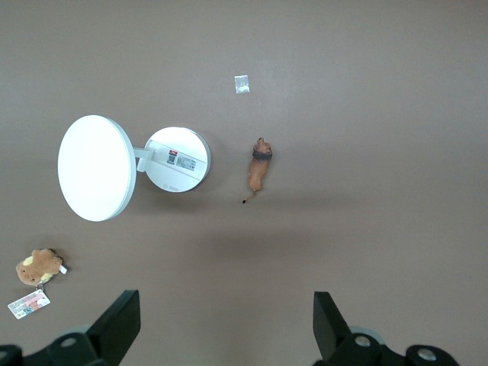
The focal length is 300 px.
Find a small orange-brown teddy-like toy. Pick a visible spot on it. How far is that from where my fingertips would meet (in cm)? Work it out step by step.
Where the fingertips would meet: pixel (227, 297), depth ≈ 16.4 cm
Small orange-brown teddy-like toy: pixel (38, 268), depth ≈ 57.1 cm
Ahead = object depth - fingertip depth = 57.1 - 16.4 = 40.7 cm
Right of the fingertips ≈ -39.5 cm
Down from the fingertips ≈ 9.9 cm
Straight-line distance = √(ahead² + right² + down²) = √(40.7² + (-39.5)² + 9.9²) = 57.6 cm
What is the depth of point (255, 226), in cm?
57.4
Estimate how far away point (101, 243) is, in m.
0.59
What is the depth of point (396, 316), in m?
0.59
